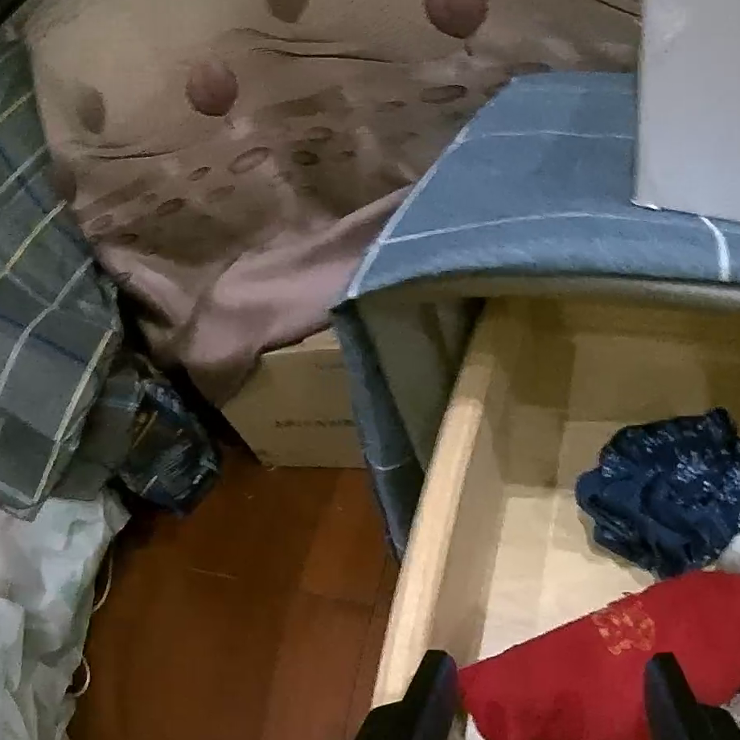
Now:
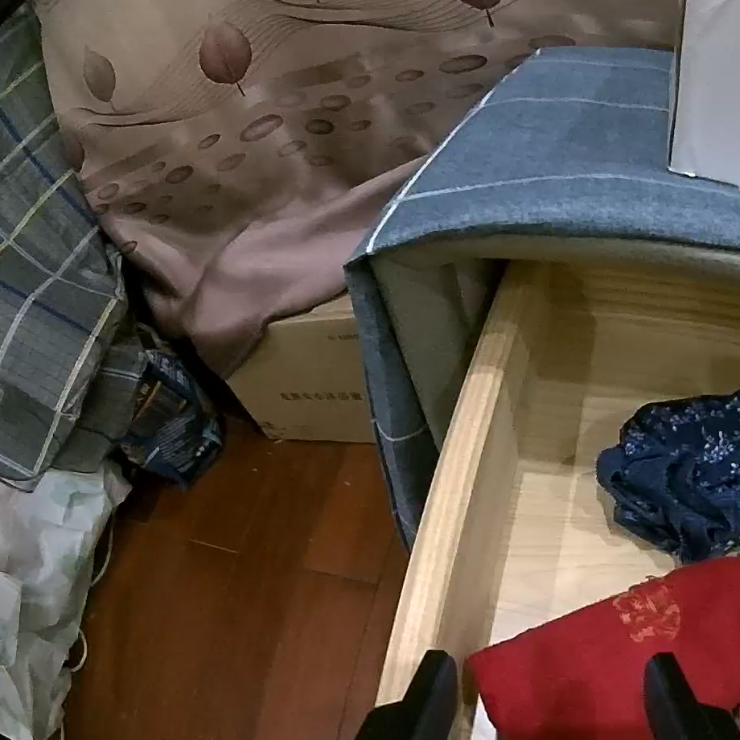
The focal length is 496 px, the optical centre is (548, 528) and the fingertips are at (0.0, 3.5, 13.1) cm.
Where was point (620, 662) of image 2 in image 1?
[600, 673]
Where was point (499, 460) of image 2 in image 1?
[483, 486]
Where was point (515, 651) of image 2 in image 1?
[502, 666]
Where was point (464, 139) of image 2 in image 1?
[440, 179]
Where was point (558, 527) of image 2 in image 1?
[541, 547]
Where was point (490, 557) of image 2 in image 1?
[476, 576]
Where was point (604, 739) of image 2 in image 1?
out of view
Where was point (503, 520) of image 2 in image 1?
[488, 541]
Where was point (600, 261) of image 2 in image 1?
[567, 295]
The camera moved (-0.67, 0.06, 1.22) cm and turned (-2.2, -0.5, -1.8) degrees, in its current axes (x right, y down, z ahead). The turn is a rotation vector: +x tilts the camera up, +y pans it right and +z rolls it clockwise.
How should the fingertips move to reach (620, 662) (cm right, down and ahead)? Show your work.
In image 1: (600, 673)
Lens distortion: too large to triangulate
Estimated depth: about 17.1 cm
Right of the camera: about 2.5 cm
Down from the camera: about 4.8 cm
Offset = (right, down, depth) - fingertips = (2.5, 4.8, 17.1) - (0.0, 3.5, 13.1) = (2.5, 1.3, 4.0) cm
Between the fingers? no
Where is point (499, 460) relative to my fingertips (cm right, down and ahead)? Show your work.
In image 1: (483, 486)
Lens distortion: too large to triangulate
Estimated depth: about 21.0 cm
Right of the camera = (x - centre x) * depth / focal length = (499 - 548) * 21.0 / 496 = -2.1 cm
Down from the camera = (y - centre y) * depth / focal length = (460 - 528) * 21.0 / 496 = -2.9 cm
Offset = (right, down, depth) - fingertips = (-2.1, -2.9, 21.0) - (0.0, 3.5, 13.1) = (-2.1, -6.4, 7.9) cm
Between the fingers? no
